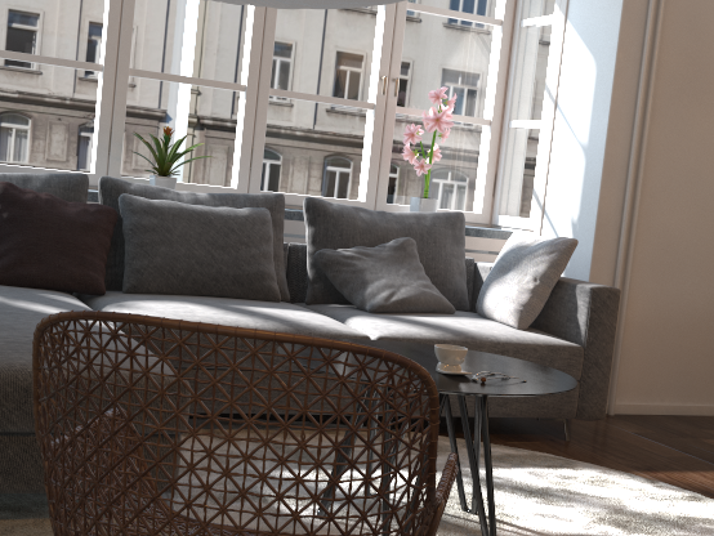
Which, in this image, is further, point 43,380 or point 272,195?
point 272,195

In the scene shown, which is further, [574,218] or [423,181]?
[423,181]

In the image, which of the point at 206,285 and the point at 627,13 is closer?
the point at 206,285

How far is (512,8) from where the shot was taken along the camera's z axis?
6.07 meters

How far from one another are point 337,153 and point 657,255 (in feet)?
164

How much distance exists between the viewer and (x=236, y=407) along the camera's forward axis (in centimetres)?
172

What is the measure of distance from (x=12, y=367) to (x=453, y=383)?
1103 millimetres

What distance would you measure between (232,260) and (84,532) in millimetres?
2894

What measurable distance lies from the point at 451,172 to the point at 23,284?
50.9 meters

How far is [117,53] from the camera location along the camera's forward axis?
5.29m

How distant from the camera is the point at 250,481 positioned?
11.5 feet

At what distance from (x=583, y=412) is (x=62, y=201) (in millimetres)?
2278

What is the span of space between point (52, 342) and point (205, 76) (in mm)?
54713

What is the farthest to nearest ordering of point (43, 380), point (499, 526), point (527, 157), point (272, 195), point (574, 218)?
point (527, 157) → point (574, 218) → point (272, 195) → point (499, 526) → point (43, 380)

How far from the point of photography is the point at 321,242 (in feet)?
16.6

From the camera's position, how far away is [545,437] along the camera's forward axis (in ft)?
15.5

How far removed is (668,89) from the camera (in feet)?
17.6

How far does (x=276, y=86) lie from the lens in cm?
5515

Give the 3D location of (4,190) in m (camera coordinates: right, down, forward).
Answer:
(-1.37, -0.30, 4.46)

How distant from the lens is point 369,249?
5.03 metres

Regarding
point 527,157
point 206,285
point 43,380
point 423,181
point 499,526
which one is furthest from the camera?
point 423,181

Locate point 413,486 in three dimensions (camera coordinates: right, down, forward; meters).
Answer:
(0.09, 0.34, 1.79)

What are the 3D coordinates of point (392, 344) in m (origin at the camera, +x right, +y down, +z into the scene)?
(0.11, 0.24, 3.54)
